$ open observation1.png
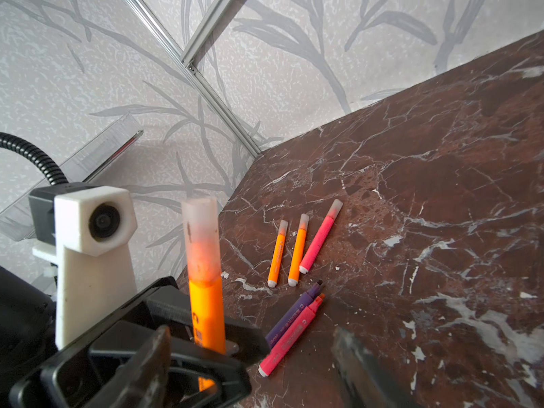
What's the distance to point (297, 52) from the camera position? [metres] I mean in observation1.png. Roughly 0.603 m.
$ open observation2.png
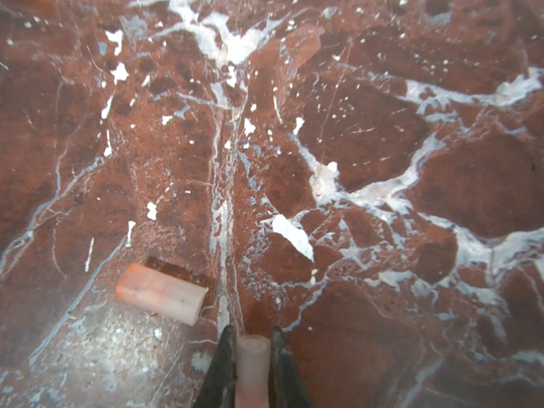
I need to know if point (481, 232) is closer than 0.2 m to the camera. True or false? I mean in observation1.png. false
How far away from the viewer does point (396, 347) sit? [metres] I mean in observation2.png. Approximately 0.115 m.
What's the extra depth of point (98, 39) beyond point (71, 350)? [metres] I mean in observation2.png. Roughly 0.034 m farther from the camera.
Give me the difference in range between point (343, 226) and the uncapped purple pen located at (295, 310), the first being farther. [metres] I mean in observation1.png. By about 0.063 m.
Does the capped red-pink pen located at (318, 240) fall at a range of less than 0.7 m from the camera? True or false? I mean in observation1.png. true
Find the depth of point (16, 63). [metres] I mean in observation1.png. 0.489 m, roughly.
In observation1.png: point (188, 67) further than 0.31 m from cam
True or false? true
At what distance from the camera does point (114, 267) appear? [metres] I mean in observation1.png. 0.135 m from the camera.
